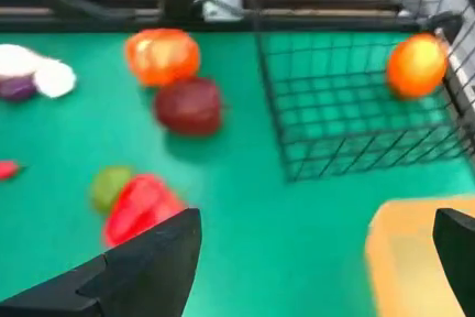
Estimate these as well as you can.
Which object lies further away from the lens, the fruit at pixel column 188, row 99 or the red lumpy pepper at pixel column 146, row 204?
The fruit.
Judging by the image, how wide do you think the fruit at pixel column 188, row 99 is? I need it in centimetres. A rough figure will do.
Approx. 7 centimetres.
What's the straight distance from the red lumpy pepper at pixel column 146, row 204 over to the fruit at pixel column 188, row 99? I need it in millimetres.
Approx. 125 millimetres.
